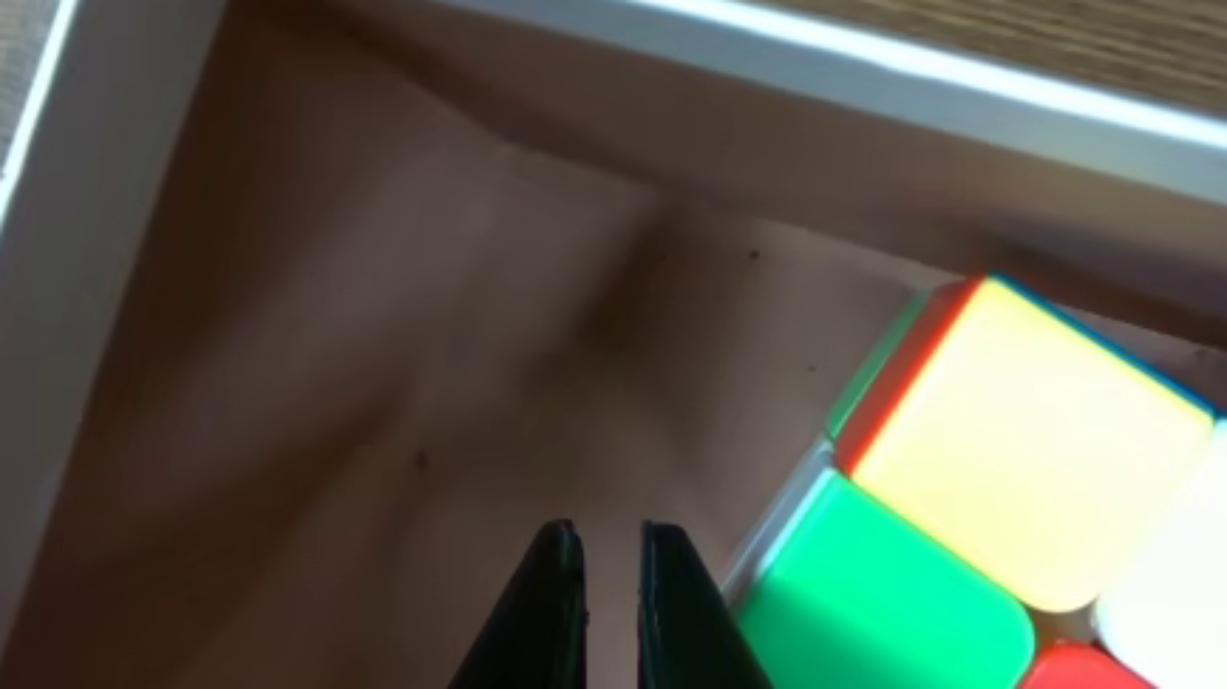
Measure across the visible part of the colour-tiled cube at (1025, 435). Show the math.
Physical span ~ 2.5 cm
Edge pixels: (946, 549), (1092, 340)
Span in the image = sqrt((1092 - 946)**2 + (549 - 340)**2) = 255 px
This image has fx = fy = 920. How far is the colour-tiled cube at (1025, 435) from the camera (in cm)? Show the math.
Depth = focal length * physical span / span in the image = 920 * 2.5 / 255 = 9.0 cm
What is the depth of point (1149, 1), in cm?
14.2
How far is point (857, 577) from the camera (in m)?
0.092
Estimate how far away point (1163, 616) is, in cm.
9.1
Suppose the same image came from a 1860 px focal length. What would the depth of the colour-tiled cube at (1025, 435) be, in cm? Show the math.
Depth = focal length * physical span / span in the image = 1860 * 2.5 / 255 = 18.2 cm
